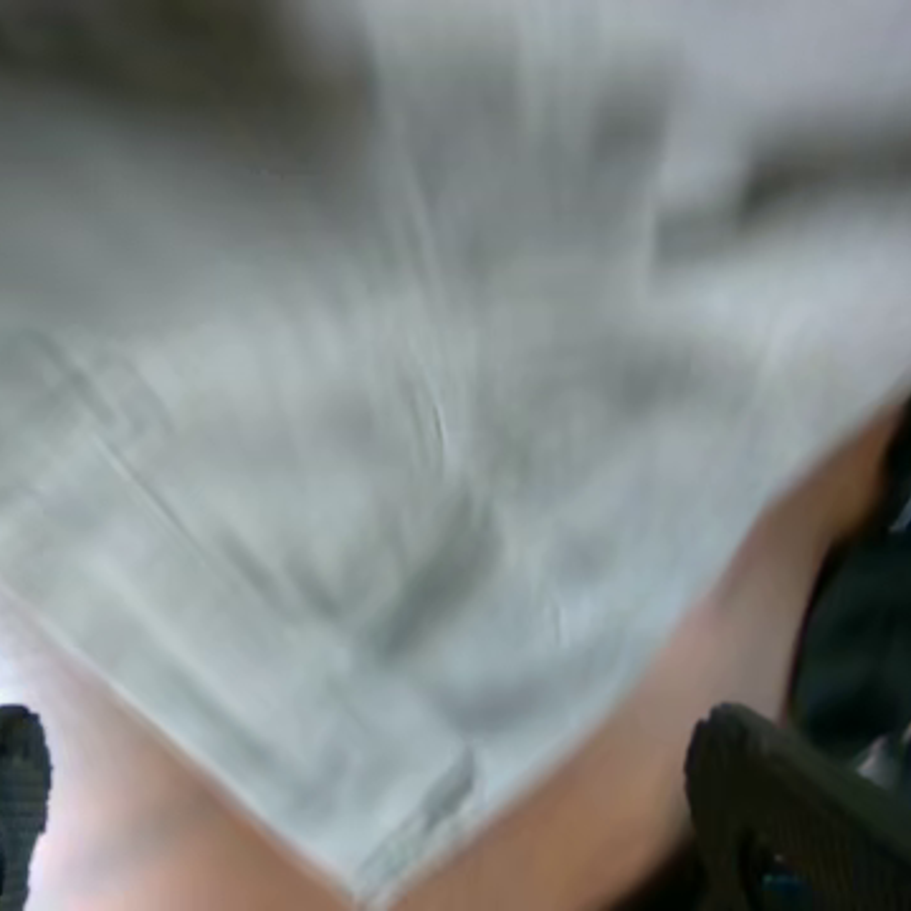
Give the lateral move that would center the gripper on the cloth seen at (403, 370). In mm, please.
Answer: Looks like 9mm right.
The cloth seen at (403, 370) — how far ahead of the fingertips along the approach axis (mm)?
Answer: Looks like 145mm.
